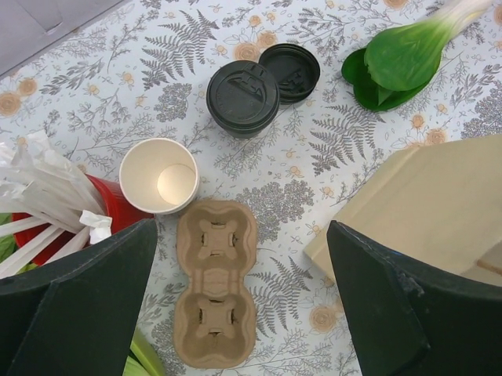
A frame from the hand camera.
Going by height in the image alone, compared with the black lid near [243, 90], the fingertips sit lower.
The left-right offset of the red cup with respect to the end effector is 135 mm left.
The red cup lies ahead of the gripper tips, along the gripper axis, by 118 mm.
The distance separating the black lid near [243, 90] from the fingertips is 259 mm.
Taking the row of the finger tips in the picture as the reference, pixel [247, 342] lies below it.
